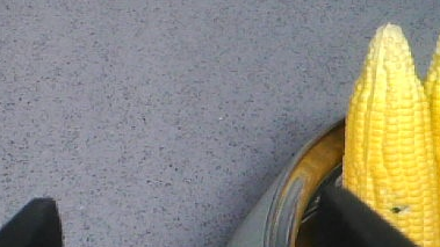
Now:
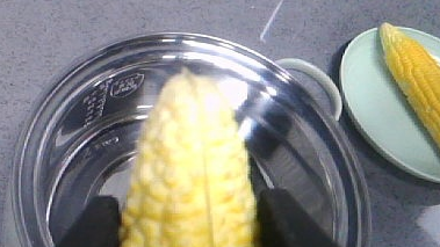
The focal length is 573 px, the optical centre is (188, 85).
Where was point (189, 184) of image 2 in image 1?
moved
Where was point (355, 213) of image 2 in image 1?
out of view
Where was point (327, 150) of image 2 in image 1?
out of view
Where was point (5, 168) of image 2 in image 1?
[220, 215]
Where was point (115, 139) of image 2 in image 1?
hidden
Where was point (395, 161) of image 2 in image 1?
out of view
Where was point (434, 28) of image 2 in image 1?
out of view
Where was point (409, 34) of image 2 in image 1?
out of view
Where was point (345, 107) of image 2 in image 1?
out of view
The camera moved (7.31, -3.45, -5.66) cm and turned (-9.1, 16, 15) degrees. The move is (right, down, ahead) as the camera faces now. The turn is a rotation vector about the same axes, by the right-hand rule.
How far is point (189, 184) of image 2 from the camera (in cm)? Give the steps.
Same point in image 1: it moved, so can't triangulate
Estimated depth ≈ 9.9 cm
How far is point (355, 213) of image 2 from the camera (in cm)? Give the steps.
Same point in image 1: out of view, so can't triangulate
Estimated depth ≈ 37.4 cm
